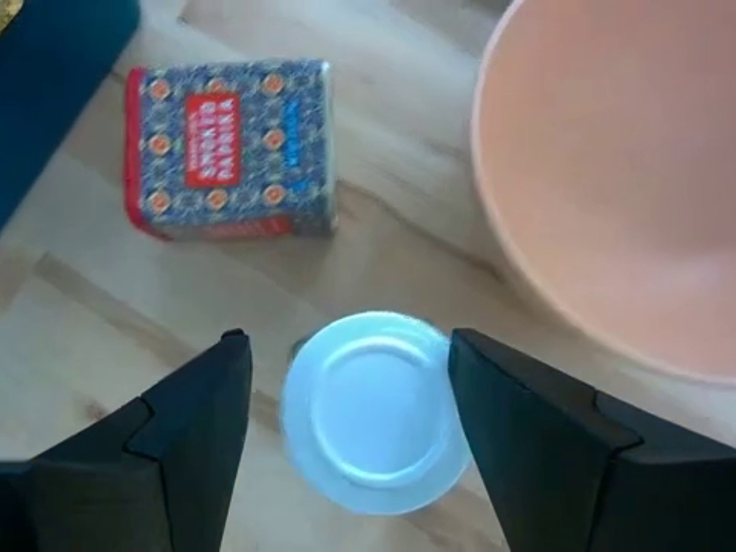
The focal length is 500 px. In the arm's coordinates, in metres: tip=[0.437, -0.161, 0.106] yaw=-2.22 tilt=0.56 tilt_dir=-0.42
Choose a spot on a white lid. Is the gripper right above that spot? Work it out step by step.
White lid: at (376, 443)
Going straight down, the gripper lands at: (362, 358)
Gap right in the picture ≈ 0.003 m
Gap up in the picture ≈ -0.019 m
Picture right, in the arm's axes = (cos(yaw), sin(yaw)) = (cos(-2.22), sin(-2.22)) = (-0.605, -0.797)
Picture up, in the arm's axes = (-sin(yaw), cos(yaw)) = (0.797, -0.605)
Move = gap right × picture right + gap up × picture up = 0.003 × (-0.605, -0.797) + (-0.019) × (0.797, -0.605) = (-0.017, 0.009) m
Target = tip + move = (0.437, -0.161) + (-0.017, 0.009) = (0.420, -0.152) m
Distance to move = √((-0.017)² + 0.009²) = 0.019 m
Lined up (within 0.02 m)? 0.019 < 0.02, so yes
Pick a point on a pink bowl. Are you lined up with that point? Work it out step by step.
Pink bowl: at (640, 135)
Going straight down, the gripper lands at: (362, 358)
Gap right in the picture ≈ 0.113 m
Gap up in the picture ≈ 0.092 m
Picture right, in the arm's axes = (cos(yaw), sin(yaw)) = (cos(-2.22), sin(-2.22)) = (-0.605, -0.797)
Picture up, in the arm's axes = (-sin(yaw), cos(yaw)) = (0.797, -0.605)
Move = gap right × picture right + gap up × picture up = 0.113 × (-0.605, -0.797) + 0.092 × (0.797, -0.605) = (0.005, -0.146) m
Target = tip + move = (0.437, -0.161) + (0.005, -0.146) = (0.442, -0.307) m
Distance to move = √(0.005² + (-0.146)²) = 0.146 m
Lined up (within 0.02 m)? 0.146 ≥ 0.02, so no
